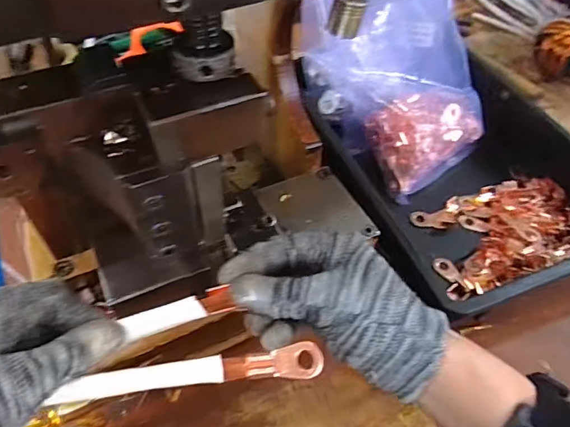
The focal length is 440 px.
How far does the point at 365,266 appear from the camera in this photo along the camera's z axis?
0.26 meters

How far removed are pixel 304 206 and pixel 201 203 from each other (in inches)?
5.85

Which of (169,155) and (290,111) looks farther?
(290,111)

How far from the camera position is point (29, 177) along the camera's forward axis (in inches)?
8.97

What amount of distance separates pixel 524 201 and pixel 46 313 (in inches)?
17.71

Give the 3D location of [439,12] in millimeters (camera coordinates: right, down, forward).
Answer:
(167, -218, 480)

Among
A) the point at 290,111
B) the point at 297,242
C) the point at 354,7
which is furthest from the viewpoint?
the point at 290,111

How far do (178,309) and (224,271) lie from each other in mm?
34

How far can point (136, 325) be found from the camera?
23.9 centimetres

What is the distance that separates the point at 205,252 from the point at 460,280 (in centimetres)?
25.5

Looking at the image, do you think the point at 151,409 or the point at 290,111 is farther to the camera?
the point at 290,111

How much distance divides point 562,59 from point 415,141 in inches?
12.03

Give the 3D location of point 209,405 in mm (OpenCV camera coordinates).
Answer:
(-60, 151, 349)

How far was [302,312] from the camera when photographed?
0.25 m

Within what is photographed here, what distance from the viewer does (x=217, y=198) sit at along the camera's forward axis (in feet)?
0.79

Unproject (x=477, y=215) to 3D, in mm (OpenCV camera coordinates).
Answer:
(206, 2, 481)

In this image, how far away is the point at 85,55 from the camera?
21.0 cm

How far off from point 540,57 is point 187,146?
643 millimetres

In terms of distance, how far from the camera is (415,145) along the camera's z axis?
46.9cm

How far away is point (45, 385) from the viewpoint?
0.19m

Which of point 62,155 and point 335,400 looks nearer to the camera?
point 62,155

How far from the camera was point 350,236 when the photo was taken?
27.5 cm

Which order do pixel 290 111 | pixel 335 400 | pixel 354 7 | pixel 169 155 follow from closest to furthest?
pixel 169 155 → pixel 354 7 → pixel 335 400 → pixel 290 111
